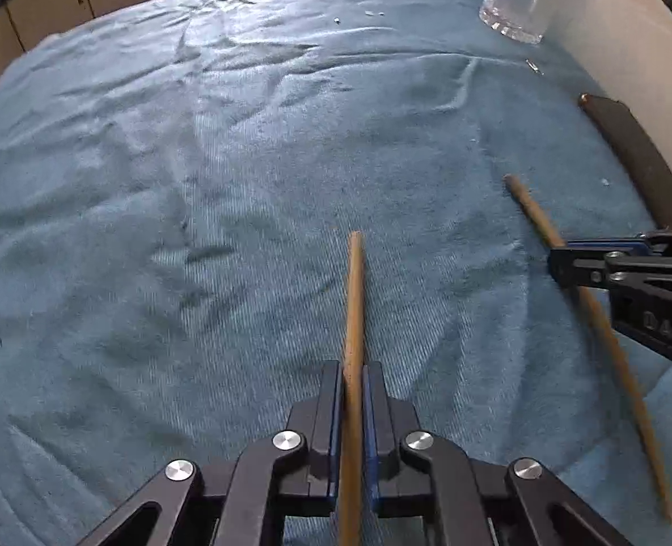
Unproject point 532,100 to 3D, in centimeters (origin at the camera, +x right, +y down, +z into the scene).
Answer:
(15.4, -14.0, 22.1)

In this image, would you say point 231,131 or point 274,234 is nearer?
point 274,234

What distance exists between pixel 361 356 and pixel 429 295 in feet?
0.135

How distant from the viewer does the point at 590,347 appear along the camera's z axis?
0.453 feet

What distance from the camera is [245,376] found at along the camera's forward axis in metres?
0.125

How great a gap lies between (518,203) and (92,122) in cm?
27.6

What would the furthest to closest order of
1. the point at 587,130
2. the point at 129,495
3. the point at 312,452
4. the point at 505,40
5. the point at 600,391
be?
1. the point at 505,40
2. the point at 587,130
3. the point at 600,391
4. the point at 129,495
5. the point at 312,452

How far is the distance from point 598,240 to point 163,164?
22.2cm

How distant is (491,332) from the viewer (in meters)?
0.139

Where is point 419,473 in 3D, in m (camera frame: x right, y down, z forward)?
(0.019, 0.048, 0.071)

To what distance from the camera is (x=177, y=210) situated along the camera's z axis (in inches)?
6.03

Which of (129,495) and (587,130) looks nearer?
(129,495)

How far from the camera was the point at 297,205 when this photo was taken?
0.158 meters

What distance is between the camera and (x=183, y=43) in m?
0.222

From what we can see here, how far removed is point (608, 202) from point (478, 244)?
12.7cm

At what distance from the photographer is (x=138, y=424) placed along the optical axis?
4.40 inches

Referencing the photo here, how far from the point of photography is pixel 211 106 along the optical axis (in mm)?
186

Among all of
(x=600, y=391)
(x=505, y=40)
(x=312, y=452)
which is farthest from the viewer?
(x=505, y=40)

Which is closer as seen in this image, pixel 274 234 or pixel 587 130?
pixel 274 234

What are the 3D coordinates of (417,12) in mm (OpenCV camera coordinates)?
(77, -263, 271)

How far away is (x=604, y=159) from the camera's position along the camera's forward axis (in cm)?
20.4

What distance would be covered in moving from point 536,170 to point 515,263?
76 mm

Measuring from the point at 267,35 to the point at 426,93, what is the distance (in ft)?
0.447
